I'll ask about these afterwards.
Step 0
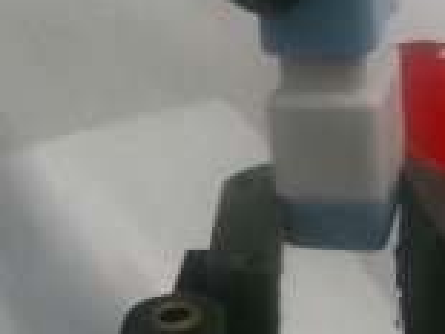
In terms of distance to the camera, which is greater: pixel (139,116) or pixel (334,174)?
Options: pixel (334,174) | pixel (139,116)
pixel (139,116)
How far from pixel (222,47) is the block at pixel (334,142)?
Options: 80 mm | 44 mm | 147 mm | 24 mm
147 mm
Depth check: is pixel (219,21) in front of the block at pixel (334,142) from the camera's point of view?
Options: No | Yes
No
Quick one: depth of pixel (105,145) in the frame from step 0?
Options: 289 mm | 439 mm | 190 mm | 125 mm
190 mm
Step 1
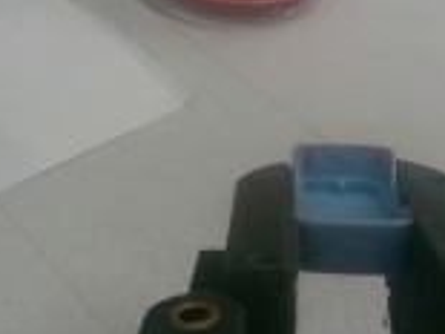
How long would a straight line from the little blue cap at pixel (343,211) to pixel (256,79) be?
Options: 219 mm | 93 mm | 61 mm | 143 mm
143 mm
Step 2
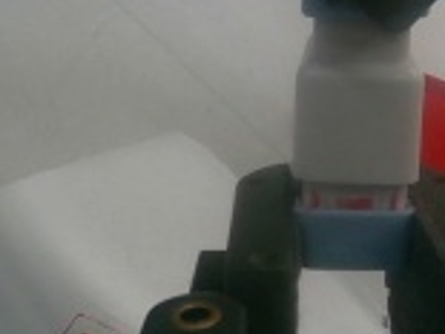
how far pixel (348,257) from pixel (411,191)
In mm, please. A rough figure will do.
15 mm.
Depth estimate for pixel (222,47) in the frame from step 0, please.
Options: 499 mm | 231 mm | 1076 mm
231 mm
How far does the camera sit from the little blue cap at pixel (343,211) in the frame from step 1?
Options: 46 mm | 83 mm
83 mm
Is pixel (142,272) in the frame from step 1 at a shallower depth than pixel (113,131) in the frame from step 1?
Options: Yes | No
Yes
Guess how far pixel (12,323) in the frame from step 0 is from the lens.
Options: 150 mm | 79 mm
150 mm
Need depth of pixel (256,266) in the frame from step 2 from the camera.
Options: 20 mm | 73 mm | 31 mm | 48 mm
73 mm
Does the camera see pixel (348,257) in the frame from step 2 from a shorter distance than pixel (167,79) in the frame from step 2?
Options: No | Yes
Yes
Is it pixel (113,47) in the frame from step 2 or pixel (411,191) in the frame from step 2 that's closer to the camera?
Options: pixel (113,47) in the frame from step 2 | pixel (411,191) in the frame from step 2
pixel (411,191) in the frame from step 2
